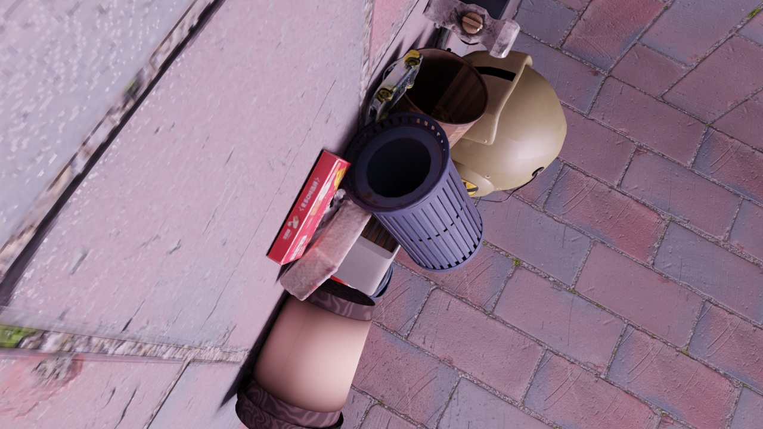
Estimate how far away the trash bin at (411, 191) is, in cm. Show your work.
Edge pixels: (361, 129), (479, 247)
Real size ≈ 23.4 cm
Size in pixels = √((479 - 361)² + (247 - 129)²) = 167 px
Focal length ≈ 550 px
Distance from the camera = focal length · real size / size in pixels = 550 · 23.4 / 167 = 77.1 cm
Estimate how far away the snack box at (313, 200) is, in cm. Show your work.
Edge pixels: (337, 155), (279, 264)
Real size ≈ 14.1 cm
Size in pixels = √((337 - 279)² + (264 - 155)²) = 123 px
Distance from the camera = focal length · real size / size in pixels = 550 · 14.1 / 123 = 63.0 cm
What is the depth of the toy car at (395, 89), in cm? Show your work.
Edge pixels: (422, 57), (366, 118)
Real size ≈ 10.3 cm
Size in pixels = √((422 - 366)² + (118 - 57)²) = 83 px
Distance from the camera = focal length · real size / size in pixels = 550 · 10.3 / 83 = 68.3 cm
